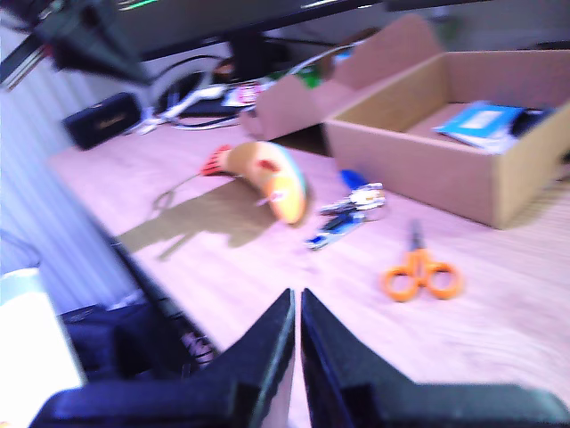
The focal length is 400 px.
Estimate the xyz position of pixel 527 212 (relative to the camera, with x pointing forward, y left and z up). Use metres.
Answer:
(0.332, -0.193, 0.001)

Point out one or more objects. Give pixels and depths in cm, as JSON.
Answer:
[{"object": "fish toy", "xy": [271, 178], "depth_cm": 43.3}, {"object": "cardboard box", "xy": [427, 170], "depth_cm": 35.2}, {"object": "blue booklet", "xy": [484, 120], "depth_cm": 46.5}]

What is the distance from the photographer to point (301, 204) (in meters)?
0.415

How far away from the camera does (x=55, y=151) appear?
112.6 cm

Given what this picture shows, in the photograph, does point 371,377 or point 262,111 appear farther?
point 262,111

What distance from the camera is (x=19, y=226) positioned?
45.45 inches

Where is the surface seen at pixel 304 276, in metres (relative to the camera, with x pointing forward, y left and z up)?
(0.347, -0.012, -0.054)

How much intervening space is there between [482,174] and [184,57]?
0.924 meters

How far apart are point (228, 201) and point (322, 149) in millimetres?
147

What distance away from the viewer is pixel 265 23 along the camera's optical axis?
2.447 ft

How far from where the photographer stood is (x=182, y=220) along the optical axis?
1.639 ft

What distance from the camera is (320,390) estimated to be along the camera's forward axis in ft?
0.305

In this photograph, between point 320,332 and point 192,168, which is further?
point 192,168

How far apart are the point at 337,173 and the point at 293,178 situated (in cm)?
7.7

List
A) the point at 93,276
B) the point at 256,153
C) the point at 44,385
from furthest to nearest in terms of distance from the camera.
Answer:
the point at 93,276
the point at 256,153
the point at 44,385

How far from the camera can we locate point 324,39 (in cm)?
91.4

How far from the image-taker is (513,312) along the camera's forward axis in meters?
0.260

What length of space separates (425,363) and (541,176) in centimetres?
19.3
